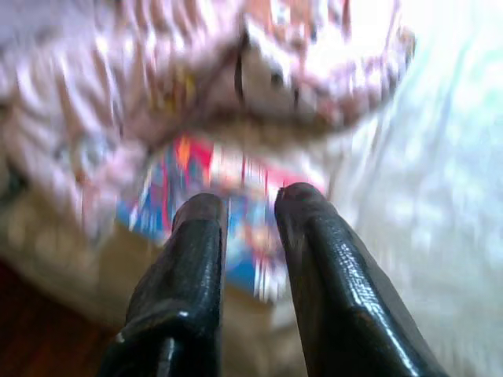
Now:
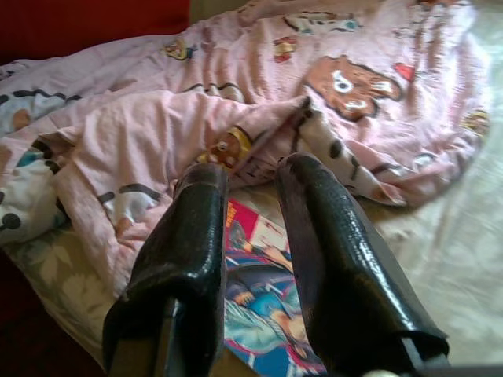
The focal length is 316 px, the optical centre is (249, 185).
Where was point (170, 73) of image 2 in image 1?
[100, 14]
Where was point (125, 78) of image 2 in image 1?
[49, 24]
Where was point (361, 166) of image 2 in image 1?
[303, 97]
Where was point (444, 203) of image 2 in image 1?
[377, 118]
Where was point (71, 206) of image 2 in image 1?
[25, 166]
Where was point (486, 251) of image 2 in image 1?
[411, 157]
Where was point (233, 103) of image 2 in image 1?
[172, 44]
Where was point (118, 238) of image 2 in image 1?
[81, 190]
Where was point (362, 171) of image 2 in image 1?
[303, 98]
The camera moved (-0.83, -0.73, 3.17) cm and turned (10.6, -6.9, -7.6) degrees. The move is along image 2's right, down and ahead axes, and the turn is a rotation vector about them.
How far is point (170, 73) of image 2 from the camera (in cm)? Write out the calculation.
In image 1: (100, 14)
Lens distortion: small
With the camera's turn undone = (100, 14) rotated by (-10.6, 6.9, 7.6) degrees = (171, 75)
Shift in y = 75 - 73 = 2 px, too small to triangulate
Estimated depth ≈ 66.6 cm
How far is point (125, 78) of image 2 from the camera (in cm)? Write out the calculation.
In image 1: (49, 24)
Lens distortion: small
With the camera's turn undone = (49, 24) rotated by (-10.6, 6.9, 7.6) degrees = (127, 80)
Shift in x = 127 - 125 = 2 px, too small to triangulate
Estimated depth ≈ 61.4 cm
